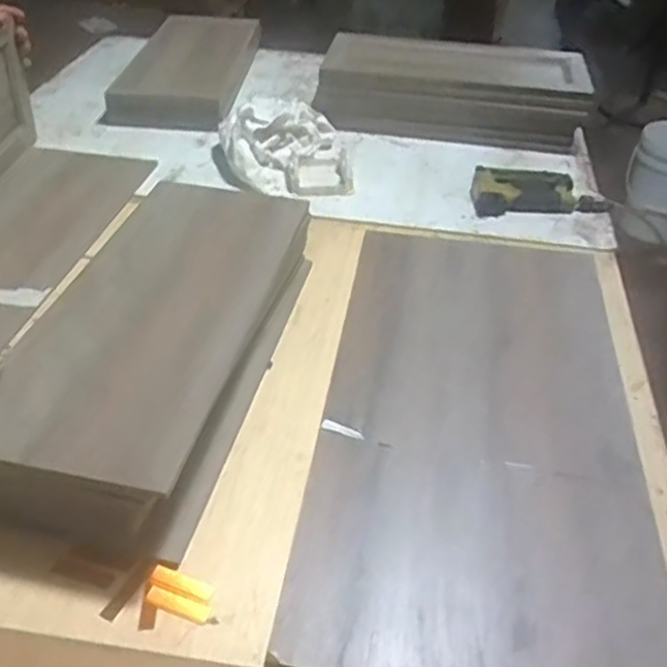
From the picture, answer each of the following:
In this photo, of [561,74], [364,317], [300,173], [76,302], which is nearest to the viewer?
[76,302]

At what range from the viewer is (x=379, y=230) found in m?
1.16

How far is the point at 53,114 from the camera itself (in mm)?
1503

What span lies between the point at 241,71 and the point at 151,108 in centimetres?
35.4

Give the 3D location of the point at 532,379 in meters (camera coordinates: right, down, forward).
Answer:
(0.259, 0.060, 0.891)

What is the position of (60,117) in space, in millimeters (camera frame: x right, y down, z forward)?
(-597, -473, 1496)

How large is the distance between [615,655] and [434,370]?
15.39 inches

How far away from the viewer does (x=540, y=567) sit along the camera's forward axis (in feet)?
2.25

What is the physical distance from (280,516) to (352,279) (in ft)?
1.43

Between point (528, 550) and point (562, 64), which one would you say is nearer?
point (528, 550)

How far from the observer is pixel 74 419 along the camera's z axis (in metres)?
0.71

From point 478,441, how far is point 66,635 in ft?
1.55

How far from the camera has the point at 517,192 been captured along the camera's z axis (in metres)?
1.26

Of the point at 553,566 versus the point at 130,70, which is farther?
the point at 130,70

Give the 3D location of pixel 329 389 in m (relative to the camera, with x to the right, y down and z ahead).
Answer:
(-0.005, 0.072, 0.877)

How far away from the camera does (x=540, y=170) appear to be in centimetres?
135.6

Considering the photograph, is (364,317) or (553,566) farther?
(364,317)

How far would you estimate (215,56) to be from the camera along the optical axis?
5.309 ft

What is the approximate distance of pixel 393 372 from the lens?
89.3 cm

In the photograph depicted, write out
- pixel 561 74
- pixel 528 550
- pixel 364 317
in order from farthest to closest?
pixel 561 74, pixel 364 317, pixel 528 550

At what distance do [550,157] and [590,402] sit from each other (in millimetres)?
712

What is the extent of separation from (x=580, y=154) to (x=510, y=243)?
1.557 feet

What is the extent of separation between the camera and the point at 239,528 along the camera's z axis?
702 millimetres
